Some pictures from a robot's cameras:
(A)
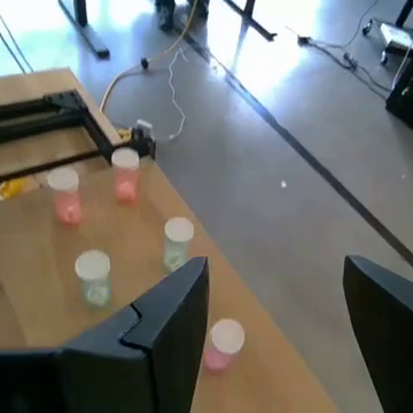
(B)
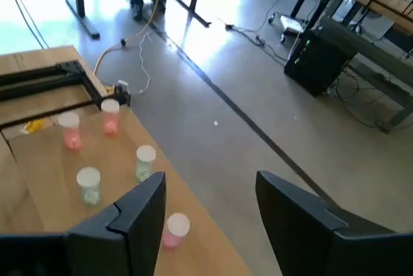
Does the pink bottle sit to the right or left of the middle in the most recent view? left
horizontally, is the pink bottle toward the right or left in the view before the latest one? left
